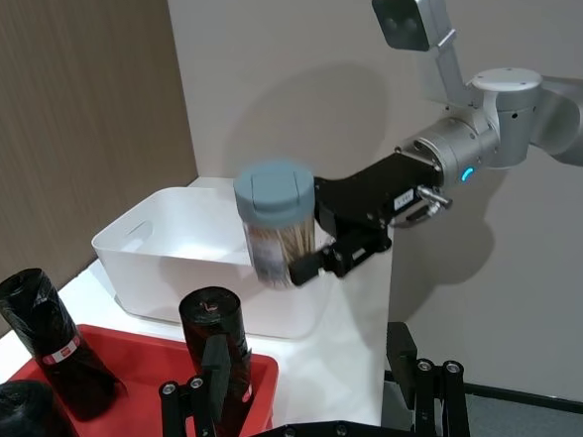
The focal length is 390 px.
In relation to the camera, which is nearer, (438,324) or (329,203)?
(329,203)

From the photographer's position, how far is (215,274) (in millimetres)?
447

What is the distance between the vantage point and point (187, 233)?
0.663 metres

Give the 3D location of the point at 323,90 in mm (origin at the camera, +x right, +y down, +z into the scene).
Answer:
(69, -273, 831)

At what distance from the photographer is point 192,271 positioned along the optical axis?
1.486 feet

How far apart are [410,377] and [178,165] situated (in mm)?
836

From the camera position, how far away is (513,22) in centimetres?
70.0

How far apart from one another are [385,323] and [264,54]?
0.607 meters

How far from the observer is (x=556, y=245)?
2.958 ft

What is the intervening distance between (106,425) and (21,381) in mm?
181

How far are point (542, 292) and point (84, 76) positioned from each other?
1.098 meters

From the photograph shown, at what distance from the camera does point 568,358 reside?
103.7 centimetres

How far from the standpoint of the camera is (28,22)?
51.8cm

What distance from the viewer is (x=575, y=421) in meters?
1.113

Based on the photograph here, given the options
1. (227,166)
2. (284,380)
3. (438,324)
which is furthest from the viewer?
(438,324)

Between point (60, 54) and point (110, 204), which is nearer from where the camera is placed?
point (60, 54)

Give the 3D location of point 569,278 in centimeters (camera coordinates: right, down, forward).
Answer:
(66.9, 14.6, 93.2)

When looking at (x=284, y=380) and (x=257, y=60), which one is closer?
(x=284, y=380)

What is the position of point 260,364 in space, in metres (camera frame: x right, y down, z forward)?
(-0.029, 0.136, 0.365)

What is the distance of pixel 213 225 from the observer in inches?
25.63

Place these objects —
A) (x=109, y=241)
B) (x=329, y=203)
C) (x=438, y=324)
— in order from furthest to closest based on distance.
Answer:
(x=438, y=324), (x=109, y=241), (x=329, y=203)

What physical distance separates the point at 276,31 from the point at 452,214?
0.573m
